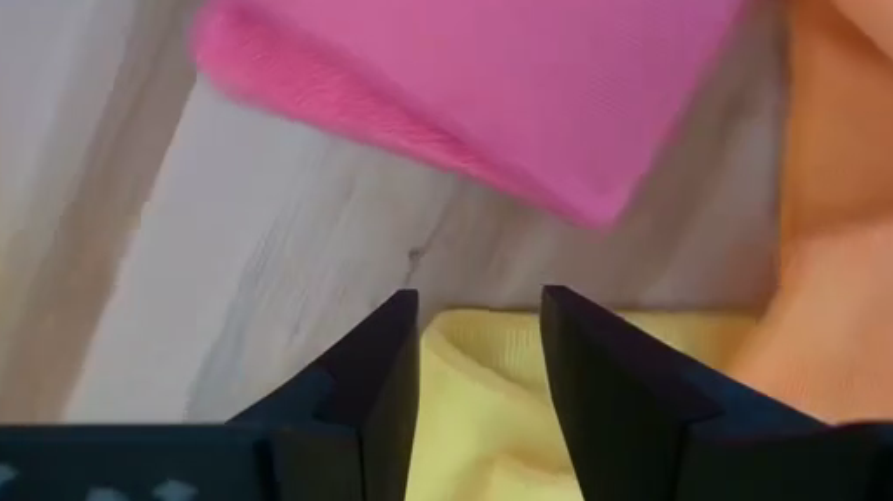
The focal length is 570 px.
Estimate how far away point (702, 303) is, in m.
0.197
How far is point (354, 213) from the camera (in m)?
0.201
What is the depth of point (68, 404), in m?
0.229
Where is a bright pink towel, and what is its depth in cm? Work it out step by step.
Pixel: (483, 32)
Edge pixels: (197, 60), (711, 60)
Apparent span = 711 - 197 = 514 px
Real span ~ 16.9 cm
Depth = focal length * real span / apparent span = 570 * 16.9 / 514 = 18.7 cm
